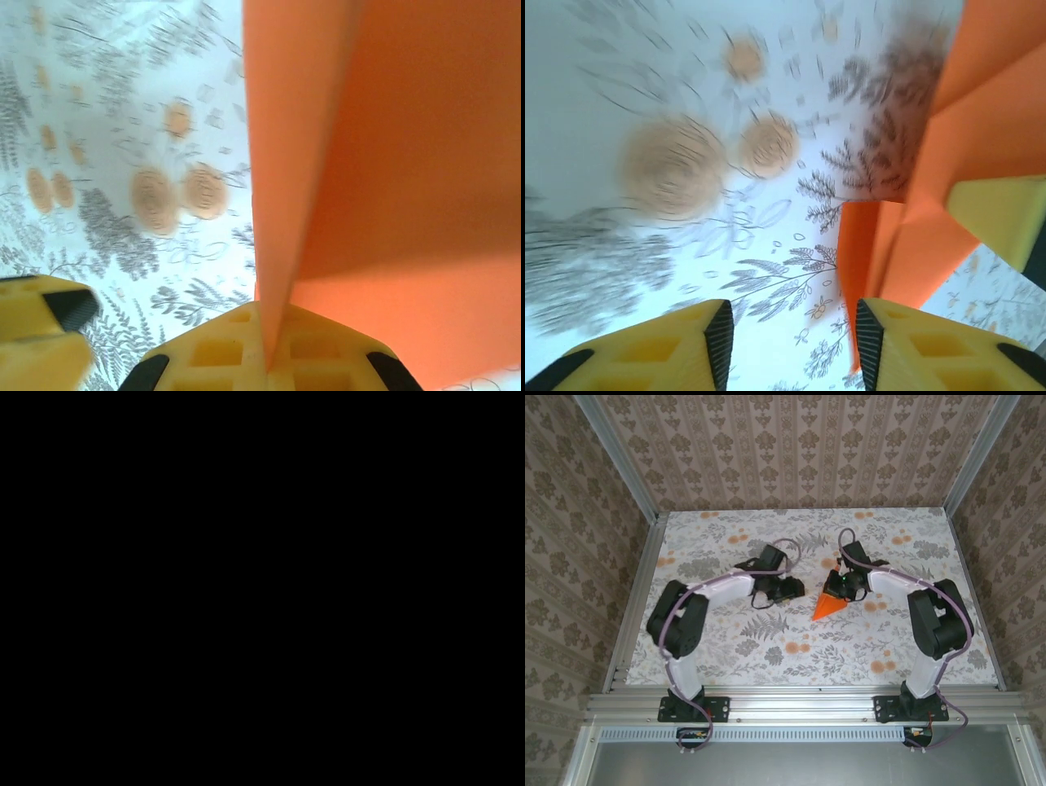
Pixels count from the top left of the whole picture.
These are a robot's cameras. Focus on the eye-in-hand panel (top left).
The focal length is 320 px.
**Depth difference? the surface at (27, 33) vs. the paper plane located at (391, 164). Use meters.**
0.10 m

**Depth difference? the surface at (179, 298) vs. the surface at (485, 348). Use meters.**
0.09 m

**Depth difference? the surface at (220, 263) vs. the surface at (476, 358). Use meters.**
0.06 m

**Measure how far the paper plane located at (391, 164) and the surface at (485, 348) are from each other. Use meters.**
0.07 m

